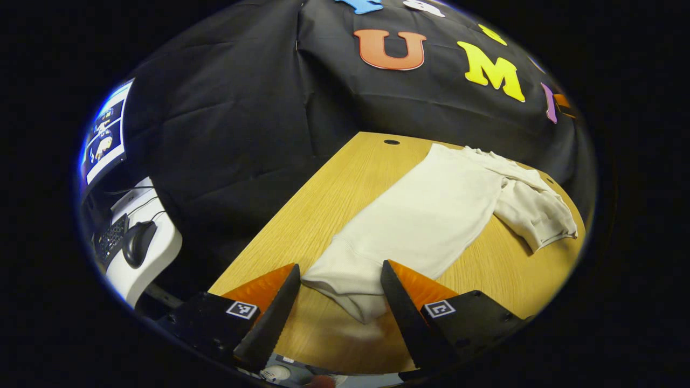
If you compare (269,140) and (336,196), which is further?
(269,140)

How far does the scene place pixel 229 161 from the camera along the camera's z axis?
500 millimetres

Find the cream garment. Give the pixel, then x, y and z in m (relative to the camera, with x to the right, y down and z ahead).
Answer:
(431, 215), at (0.110, 0.025, 0.197)

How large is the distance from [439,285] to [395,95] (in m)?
0.705

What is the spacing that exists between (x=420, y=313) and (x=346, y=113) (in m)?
0.752

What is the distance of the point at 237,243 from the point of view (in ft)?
2.086

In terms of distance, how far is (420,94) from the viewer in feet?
1.654

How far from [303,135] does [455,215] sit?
662mm

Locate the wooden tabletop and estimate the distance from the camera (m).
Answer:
(333, 199), 0.239 m

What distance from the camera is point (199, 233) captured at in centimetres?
48.2

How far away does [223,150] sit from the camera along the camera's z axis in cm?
46.5

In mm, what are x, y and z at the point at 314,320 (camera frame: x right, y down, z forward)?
(-24, 108, 100)

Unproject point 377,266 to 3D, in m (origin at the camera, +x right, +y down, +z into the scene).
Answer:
(0.030, 0.069, 0.141)

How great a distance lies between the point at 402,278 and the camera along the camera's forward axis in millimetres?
107

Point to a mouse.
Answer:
[137,242]

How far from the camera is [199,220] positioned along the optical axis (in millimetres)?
474

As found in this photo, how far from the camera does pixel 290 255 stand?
0.511 ft

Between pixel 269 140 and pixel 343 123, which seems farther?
pixel 343 123

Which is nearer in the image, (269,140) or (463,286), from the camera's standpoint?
(463,286)

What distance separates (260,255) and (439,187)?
0.275 meters
